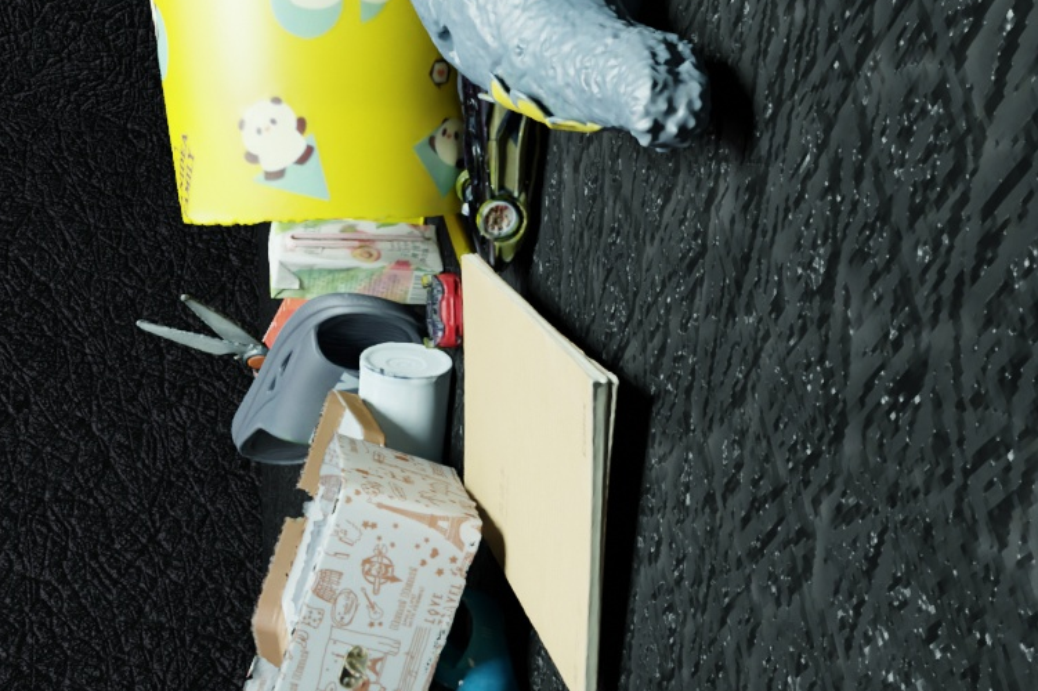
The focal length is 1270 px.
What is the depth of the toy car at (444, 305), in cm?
82.2
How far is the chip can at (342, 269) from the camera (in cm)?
104.0
